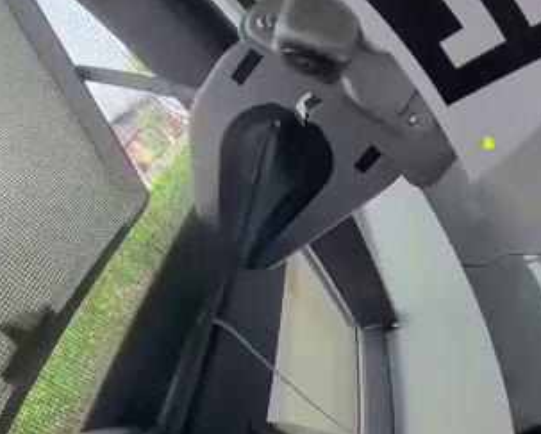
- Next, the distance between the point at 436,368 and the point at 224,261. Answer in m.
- roughly 0.745 m
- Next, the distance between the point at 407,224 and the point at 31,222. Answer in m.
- roughly 1.186 m
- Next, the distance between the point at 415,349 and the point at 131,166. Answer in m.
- roughly 0.867 m
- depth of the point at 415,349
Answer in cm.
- roughly 69.3 cm
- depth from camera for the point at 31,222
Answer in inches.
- roughly 12.6 in
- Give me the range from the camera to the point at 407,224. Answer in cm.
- roughly 108.2 cm
